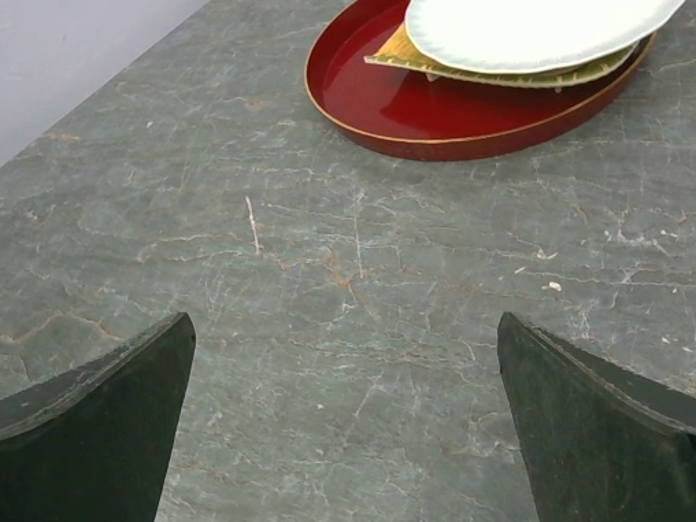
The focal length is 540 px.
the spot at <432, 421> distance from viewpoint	28.9 centimetres.
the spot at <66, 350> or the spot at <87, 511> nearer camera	The spot at <87, 511>.
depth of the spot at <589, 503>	9.4 centimetres.
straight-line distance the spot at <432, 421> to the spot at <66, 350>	27.7 centimetres.
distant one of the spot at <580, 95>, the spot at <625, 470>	The spot at <580, 95>.
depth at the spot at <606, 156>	36.9 centimetres.
